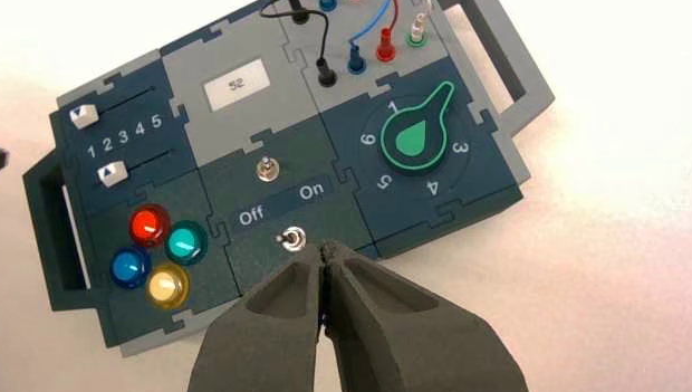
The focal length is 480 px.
Is it the green knob seen at <415, 136> or the surface at <5, 54> that's farther from the camera?
=> The surface at <5, 54>.
What distance separates the surface at <429, 38> from the camera? Use mm.
=> Approx. 341 mm.
From where this photo was taken, how far away is the surface at <58, 356>? Use mm.
=> Approx. 428 mm.
What's the distance from my viewpoint to the surface at <680, 221>? Use mm.
=> Approx. 384 mm.
How far is the surface at <42, 185> from me, looking through this camera? Use mm.
=> Approx. 359 mm.
Guess how far the surface at <205, 106> is from the lens. Use mm.
=> Approx. 354 mm.
What's the camera depth reading for the surface at <136, 65>? Use mm.
=> Approx. 366 mm.
The surface at <42, 185> from the surface at <429, 38>, distance? Use mm.
=> Approx. 323 mm.
